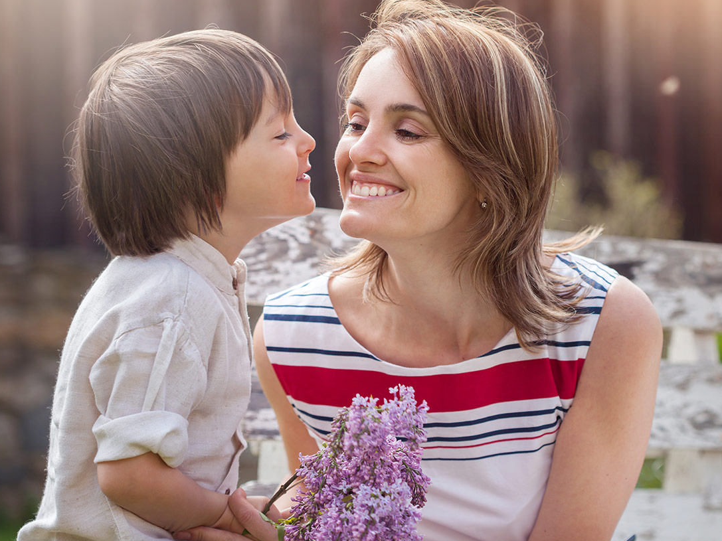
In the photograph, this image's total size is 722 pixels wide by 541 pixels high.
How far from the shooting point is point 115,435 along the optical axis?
4.11 feet

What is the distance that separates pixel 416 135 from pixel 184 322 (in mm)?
600

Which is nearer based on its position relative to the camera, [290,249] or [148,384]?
[148,384]

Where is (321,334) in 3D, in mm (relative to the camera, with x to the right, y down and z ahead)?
(-93, 151, 1846)

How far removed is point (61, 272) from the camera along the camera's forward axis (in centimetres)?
399

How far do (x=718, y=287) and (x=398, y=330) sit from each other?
1183 mm

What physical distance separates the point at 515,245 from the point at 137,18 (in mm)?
2938

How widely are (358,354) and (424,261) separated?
0.88 feet

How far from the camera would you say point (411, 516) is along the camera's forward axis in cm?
98

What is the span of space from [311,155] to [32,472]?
6.94 ft

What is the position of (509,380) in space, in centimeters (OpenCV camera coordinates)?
(33, 24, 170)

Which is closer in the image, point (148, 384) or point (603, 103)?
point (148, 384)

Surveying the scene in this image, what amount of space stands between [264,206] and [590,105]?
378 cm

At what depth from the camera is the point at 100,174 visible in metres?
1.52

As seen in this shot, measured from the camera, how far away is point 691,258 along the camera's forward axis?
2.41 metres

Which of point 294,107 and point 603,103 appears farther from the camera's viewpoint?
point 603,103

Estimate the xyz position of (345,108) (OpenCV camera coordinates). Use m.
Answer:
(-0.04, -0.40, 1.92)

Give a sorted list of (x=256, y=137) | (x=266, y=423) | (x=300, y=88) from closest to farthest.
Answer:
(x=256, y=137) < (x=266, y=423) < (x=300, y=88)

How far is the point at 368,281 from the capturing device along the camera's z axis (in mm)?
1919

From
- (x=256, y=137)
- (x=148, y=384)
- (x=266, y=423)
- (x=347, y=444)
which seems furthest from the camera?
(x=266, y=423)

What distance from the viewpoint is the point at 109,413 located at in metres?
1.29

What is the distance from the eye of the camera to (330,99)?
4.04 m

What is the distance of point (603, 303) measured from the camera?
1678 mm
